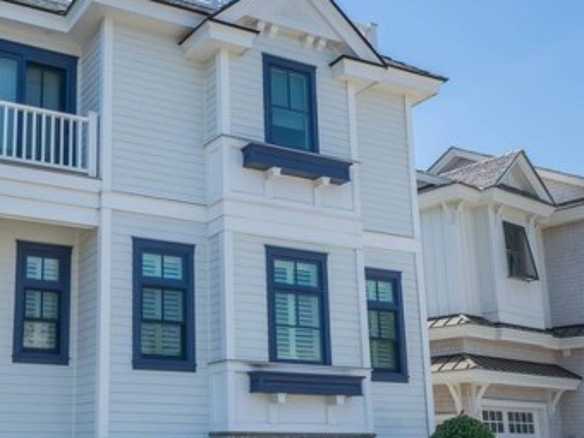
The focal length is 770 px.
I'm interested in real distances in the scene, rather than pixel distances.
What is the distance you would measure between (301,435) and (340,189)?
179 inches

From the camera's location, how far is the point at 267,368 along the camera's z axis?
12118mm

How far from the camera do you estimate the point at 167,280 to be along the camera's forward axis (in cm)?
1221

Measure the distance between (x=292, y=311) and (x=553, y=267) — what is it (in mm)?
14330

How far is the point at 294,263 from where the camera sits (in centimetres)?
1336

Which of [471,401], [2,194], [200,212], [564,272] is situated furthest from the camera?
[564,272]

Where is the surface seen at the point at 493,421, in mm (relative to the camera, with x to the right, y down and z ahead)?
(5353, 5540, 21904)

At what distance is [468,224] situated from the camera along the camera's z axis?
22.6 metres

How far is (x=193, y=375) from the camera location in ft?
39.3

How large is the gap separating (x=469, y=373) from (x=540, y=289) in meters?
5.52

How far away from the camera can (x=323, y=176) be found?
1384cm

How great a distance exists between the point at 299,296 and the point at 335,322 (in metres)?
0.86

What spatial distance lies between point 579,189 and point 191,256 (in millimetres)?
16819

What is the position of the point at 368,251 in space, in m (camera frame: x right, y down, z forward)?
(1.36, 0.63, 14.86)

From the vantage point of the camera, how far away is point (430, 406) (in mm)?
14930

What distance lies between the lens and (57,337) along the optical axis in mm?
11794

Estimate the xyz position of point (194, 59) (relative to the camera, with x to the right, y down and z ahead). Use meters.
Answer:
(-1.73, -2.80, 13.66)

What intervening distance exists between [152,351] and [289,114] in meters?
5.09

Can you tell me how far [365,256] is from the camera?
48.2 feet

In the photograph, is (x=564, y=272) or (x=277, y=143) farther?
(x=564, y=272)

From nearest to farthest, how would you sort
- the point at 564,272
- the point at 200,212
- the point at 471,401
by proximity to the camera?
the point at 200,212 → the point at 471,401 → the point at 564,272

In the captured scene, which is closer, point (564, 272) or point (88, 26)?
point (88, 26)

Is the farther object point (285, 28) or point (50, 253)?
point (285, 28)
